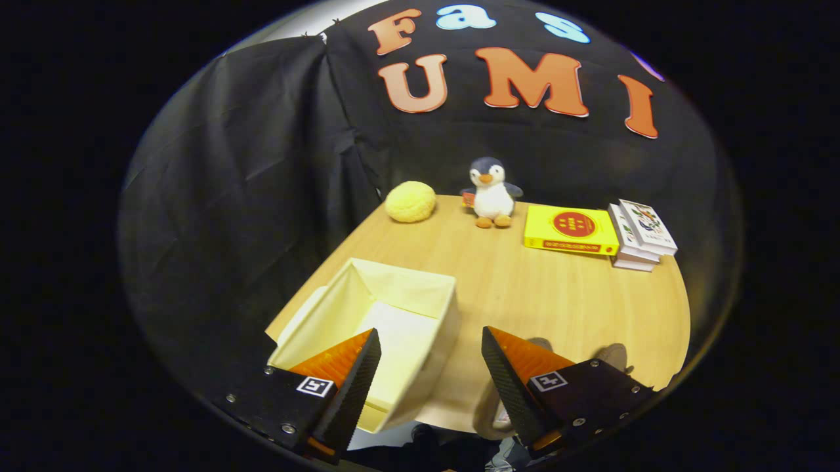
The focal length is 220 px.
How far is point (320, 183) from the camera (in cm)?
93.1
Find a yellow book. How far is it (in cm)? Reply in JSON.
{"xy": [571, 229], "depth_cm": 47.3}
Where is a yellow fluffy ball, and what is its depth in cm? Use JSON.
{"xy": [410, 201], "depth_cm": 64.1}
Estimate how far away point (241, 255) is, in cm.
60.8
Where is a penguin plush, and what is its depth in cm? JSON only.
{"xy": [491, 193], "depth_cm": 58.9}
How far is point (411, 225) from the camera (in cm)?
69.1
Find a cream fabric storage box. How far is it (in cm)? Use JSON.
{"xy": [420, 288], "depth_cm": 31.8}
